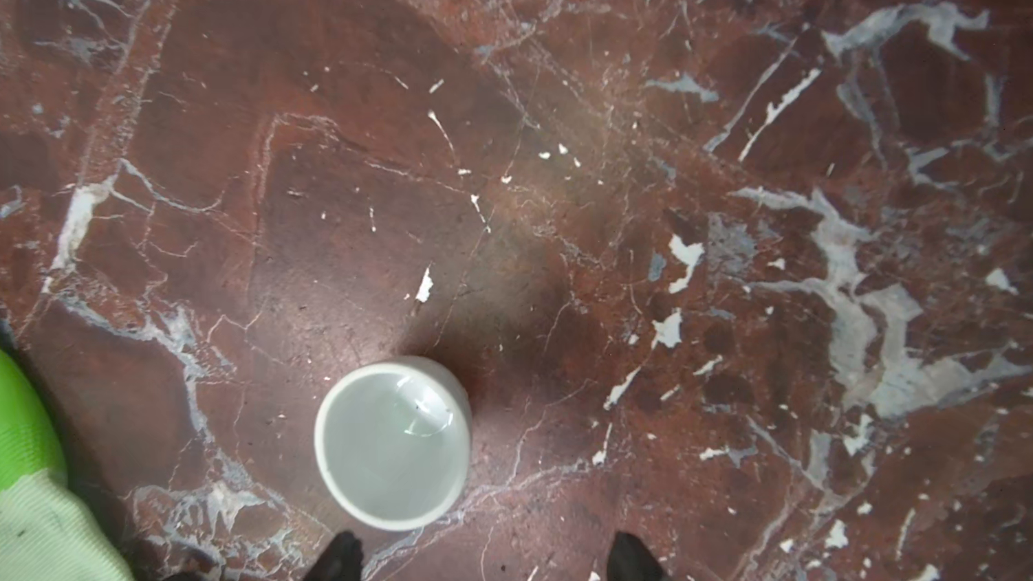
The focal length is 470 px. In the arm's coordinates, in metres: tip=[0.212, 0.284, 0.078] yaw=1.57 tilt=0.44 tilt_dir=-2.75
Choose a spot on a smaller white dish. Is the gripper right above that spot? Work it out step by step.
Smaller white dish: at (407, 469)
Where the gripper would land: (510, 426)
Offset right in the picture: about -0.030 m
Offset up in the picture: about -0.005 m
Picture right, in the arm's axes = (cos(yaw), sin(yaw)) = (cos(1.57), sin(1.57)) = (0.001, 1.000)
Picture up, in the arm's axes = (-sin(yaw), cos(yaw)) = (-1.000, 0.001)
Move = offset right * picture right + offset up * picture up = -0.030 * (0.001, 1.000) + (-0.005) * (-1.000, 0.001) = (0.005, -0.030) m
New position = tip + move = (0.212, 0.284) + (0.005, -0.030) = (0.217, 0.254) m
Distance to move = sqrt(0.005^2 + (-0.030)^2) = 0.030 m
Lined up (within 0.02 m)? 0.030 >= 0.02, so no
